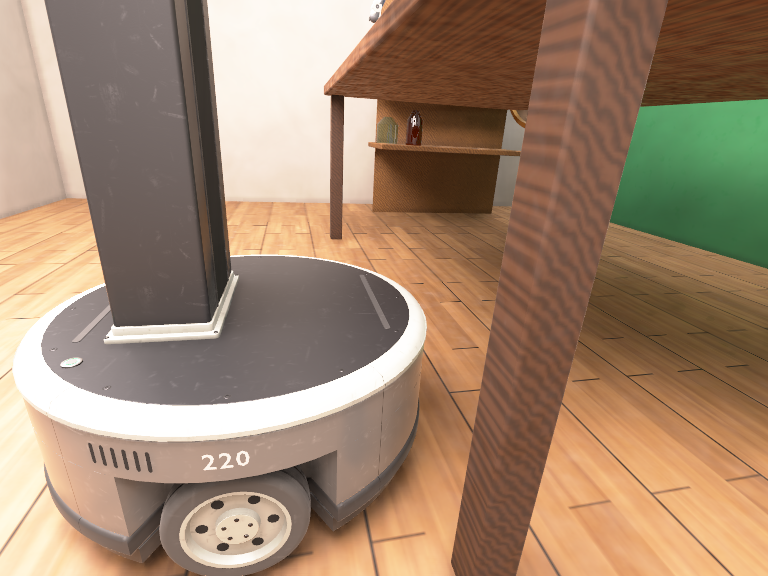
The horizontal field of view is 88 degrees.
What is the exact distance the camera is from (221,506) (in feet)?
1.529

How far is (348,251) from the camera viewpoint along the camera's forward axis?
6.258 feet

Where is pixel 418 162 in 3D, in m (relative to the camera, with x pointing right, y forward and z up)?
(0.247, 2.834, 0.900)

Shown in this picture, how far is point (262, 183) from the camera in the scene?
9.802 ft

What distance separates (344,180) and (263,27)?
3.683 feet

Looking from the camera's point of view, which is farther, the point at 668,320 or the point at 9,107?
the point at 9,107

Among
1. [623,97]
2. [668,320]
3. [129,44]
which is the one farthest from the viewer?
[668,320]

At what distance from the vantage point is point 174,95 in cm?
44.3

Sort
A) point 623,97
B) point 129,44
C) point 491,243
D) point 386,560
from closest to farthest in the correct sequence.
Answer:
point 623,97, point 129,44, point 386,560, point 491,243

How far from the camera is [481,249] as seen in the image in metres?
2.078

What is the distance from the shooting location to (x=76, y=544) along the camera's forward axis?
0.533 m

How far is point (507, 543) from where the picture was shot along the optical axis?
0.452 metres

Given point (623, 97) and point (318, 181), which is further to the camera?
point (318, 181)

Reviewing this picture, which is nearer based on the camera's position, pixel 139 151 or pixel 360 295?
pixel 139 151

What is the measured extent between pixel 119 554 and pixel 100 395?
0.223 meters

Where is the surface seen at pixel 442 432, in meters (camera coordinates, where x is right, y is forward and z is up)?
(0.115, 0.774, -0.283)

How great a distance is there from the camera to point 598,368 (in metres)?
1.029

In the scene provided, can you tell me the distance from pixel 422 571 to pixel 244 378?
351 mm

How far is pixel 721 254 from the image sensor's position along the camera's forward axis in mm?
2250

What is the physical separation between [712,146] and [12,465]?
3.188m

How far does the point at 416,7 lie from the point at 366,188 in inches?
105.70

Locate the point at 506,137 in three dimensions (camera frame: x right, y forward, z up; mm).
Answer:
(1012, 3265, 1243)

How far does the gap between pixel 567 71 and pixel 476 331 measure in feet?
3.153
